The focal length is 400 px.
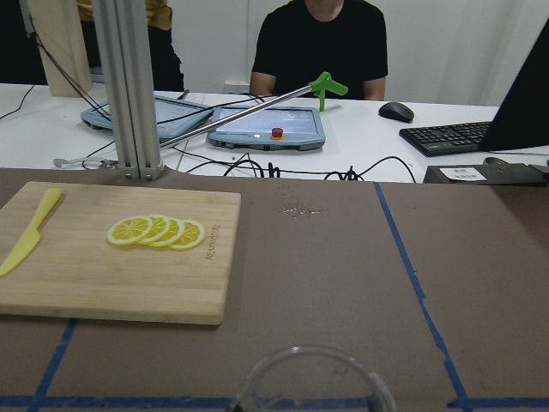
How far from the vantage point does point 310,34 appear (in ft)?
4.556

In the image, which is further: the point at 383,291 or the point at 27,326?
the point at 383,291

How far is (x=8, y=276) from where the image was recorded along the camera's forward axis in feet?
1.478

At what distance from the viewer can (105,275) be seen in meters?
0.460

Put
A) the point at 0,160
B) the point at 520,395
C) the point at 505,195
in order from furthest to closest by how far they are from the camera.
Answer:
1. the point at 0,160
2. the point at 505,195
3. the point at 520,395

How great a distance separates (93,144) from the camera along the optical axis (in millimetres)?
967

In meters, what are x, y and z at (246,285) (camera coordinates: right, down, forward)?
(-0.035, 0.098, 0.484)

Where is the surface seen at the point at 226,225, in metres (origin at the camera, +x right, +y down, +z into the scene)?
(-0.067, 0.029, 0.549)

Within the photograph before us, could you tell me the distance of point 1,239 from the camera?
50.1 cm

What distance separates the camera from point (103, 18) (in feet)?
1.691

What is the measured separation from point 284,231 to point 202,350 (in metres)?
0.217

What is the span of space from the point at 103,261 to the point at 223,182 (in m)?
0.248

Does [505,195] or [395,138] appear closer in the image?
[505,195]

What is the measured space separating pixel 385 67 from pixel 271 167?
0.894 metres

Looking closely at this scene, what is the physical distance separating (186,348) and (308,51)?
4.034 ft

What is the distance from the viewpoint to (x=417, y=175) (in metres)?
0.929

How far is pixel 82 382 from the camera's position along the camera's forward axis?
37.2 centimetres
